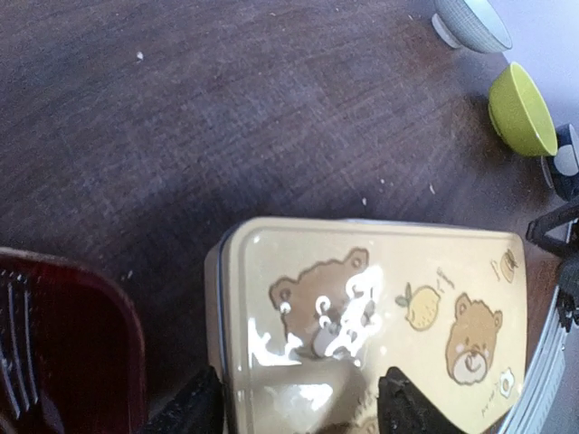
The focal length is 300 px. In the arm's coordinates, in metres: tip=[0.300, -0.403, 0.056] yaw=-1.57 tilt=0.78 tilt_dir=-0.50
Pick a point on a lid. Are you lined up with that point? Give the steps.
Lid: pixel (332, 303)
Where the gripper would land, going straight down: (300, 383)
Offset right in the image ≈ 0.007 m
Offset up in the image ≈ 0.028 m
Image right, in the arm's axes = (cos(yaw), sin(yaw)) = (cos(-1.57), sin(-1.57)) = (0.001, -1.000)
Image up, in the arm's axes = (-sin(yaw), cos(yaw)) = (1.000, 0.001)
Move = offset right × image right + offset up × image up = 0.007 × (0.001, -1.000) + 0.028 × (1.000, 0.001) = (0.028, -0.007) m
Goal = tip + move = (0.300, -0.403) + (0.028, -0.007) = (0.328, -0.410) m
Length of the move = √(0.028² + (-0.007)²) = 0.029 m
Lined up (within 0.02 m)? 0.029 ≥ 0.02, so no
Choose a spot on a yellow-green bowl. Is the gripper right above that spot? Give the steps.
Yellow-green bowl: pixel (519, 113)
Where the gripper would land, going straight down: (300, 383)
Offset right in the image ≈ 0.233 m
Offset up in the image ≈ 0.192 m
Image right, in the arm's axes = (cos(yaw), sin(yaw)) = (cos(-1.57), sin(-1.57)) = (0.001, -1.000)
Image up, in the arm's axes = (-sin(yaw), cos(yaw)) = (1.000, 0.001)
Move = offset right × image right + offset up × image up = 0.233 × (0.001, -1.000) + 0.192 × (1.000, 0.001) = (0.192, -0.233) m
Goal = tip + move = (0.300, -0.403) + (0.192, -0.233) = (0.492, -0.636) m
Length of the move = √(0.192² + (-0.233)²) = 0.302 m
Lined up (within 0.02 m)? 0.302 ≥ 0.02, so no
